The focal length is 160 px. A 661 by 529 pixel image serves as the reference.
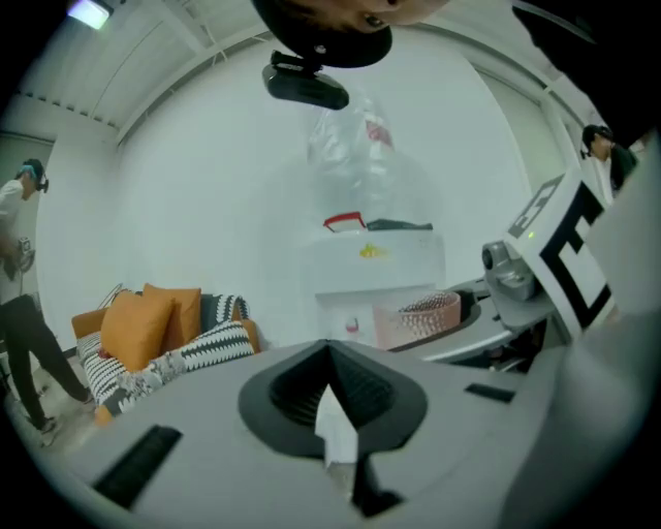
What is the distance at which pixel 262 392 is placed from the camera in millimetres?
48

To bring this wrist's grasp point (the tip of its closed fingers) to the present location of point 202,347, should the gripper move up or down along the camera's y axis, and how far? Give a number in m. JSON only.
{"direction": "down", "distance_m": 0.213}

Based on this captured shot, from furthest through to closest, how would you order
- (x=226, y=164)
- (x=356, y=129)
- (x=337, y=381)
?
(x=226, y=164), (x=356, y=129), (x=337, y=381)

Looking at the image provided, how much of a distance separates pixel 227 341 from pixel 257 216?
514 mm

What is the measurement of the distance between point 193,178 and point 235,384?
43.68 inches

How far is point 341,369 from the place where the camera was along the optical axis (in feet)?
0.284

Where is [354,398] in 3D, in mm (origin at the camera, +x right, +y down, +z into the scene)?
(15, 79, 74)

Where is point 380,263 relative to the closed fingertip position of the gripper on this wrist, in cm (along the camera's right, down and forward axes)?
(9.7, -5.4, 19.7)

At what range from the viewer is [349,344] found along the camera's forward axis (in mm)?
98

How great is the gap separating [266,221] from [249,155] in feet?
1.186

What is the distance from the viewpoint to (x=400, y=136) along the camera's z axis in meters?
0.505

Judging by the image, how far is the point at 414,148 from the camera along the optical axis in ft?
1.648

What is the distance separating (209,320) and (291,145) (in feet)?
2.984

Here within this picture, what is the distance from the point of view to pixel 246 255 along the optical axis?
65.1 cm

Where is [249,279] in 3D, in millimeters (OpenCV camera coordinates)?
(-362, 69, 660)

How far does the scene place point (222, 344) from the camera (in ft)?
1.443

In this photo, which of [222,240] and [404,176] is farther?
[222,240]

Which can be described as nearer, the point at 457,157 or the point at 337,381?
the point at 337,381

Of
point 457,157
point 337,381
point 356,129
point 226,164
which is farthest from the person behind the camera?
point 226,164

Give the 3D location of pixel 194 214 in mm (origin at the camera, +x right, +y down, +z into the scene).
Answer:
(-738, -275, 677)

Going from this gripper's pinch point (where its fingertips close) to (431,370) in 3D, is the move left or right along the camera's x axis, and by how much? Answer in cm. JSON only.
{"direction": "right", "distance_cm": 4.0}

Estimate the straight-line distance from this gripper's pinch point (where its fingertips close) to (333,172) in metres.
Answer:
0.359

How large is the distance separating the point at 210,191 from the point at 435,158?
1073mm

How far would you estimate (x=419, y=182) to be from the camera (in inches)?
19.95

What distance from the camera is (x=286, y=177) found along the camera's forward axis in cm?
59.3

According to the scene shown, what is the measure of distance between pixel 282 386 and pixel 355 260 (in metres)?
0.269

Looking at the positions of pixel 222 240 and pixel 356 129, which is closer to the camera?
pixel 356 129
